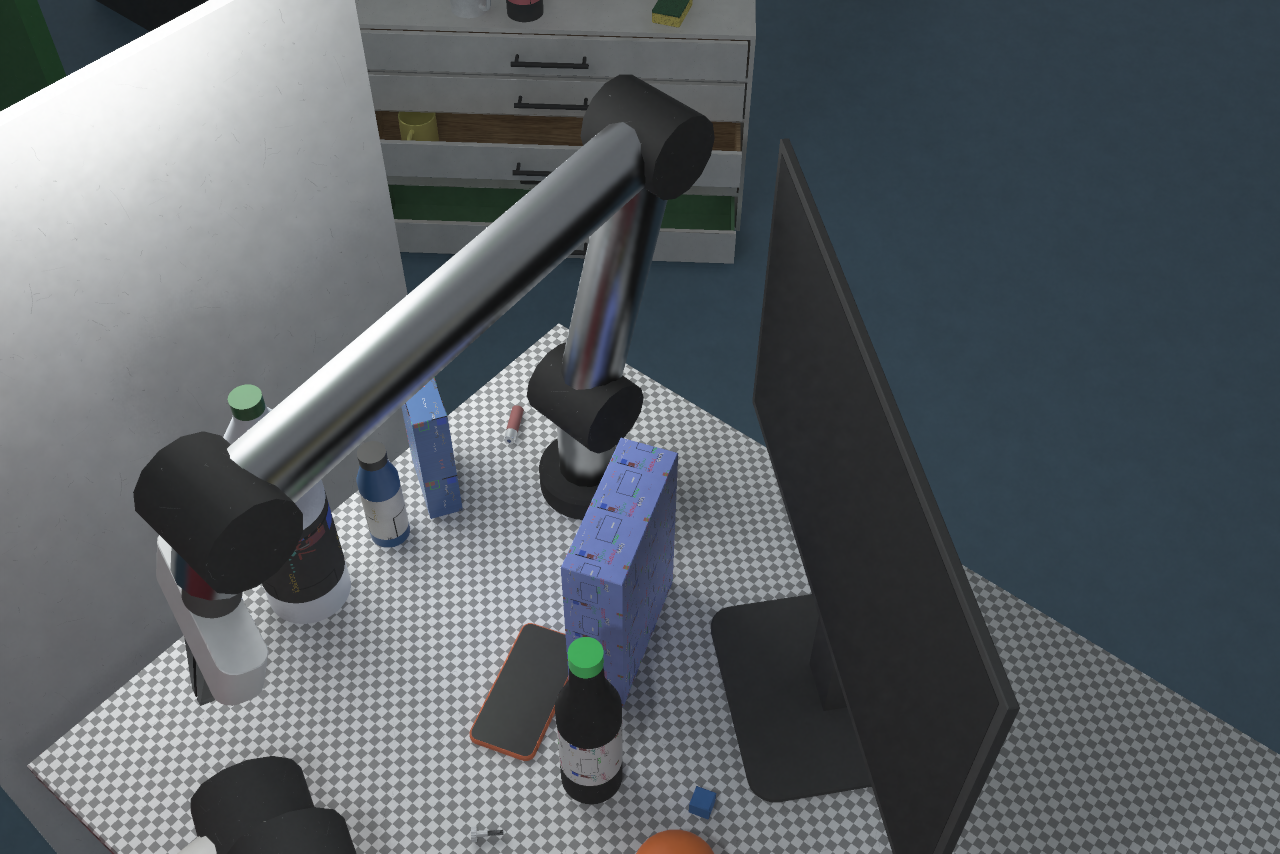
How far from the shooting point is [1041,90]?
11.250 ft

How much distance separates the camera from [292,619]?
137.6cm

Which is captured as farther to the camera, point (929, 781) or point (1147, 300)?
point (1147, 300)

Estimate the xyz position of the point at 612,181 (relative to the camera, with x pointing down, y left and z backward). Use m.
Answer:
(-0.216, 0.024, -1.150)

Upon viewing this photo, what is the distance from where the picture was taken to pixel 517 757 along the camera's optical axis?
1277 mm

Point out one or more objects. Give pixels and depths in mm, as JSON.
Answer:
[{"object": "box", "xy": [623, 559], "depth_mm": 1167}, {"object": "battery", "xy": [513, 424], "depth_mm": 1542}]

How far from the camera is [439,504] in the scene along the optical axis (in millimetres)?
1455

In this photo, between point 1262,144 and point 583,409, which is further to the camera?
point 1262,144

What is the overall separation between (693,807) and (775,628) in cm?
22.0

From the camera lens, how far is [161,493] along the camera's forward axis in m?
0.942

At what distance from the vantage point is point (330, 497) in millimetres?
2016

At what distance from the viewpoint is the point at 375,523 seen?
55.57 inches

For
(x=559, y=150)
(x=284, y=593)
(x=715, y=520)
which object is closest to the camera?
(x=284, y=593)

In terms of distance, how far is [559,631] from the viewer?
4.514 feet

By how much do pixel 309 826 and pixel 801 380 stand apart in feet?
1.833

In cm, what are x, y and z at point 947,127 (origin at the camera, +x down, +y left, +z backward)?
(-76.1, -78.2, -332.4)

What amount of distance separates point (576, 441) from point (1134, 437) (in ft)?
5.438

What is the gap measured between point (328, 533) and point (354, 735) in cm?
20.2
